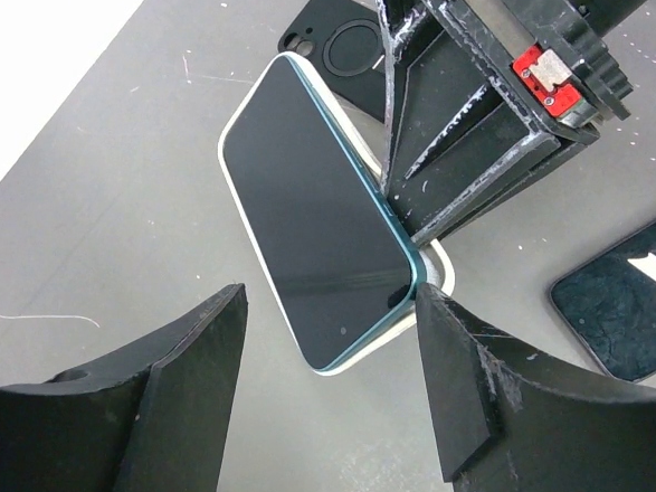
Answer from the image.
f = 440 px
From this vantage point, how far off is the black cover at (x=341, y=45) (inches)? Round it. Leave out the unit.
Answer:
15
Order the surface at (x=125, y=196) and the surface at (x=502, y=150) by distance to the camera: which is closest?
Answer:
surface at (x=502, y=150)
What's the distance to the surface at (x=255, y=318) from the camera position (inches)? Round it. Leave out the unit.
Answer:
14
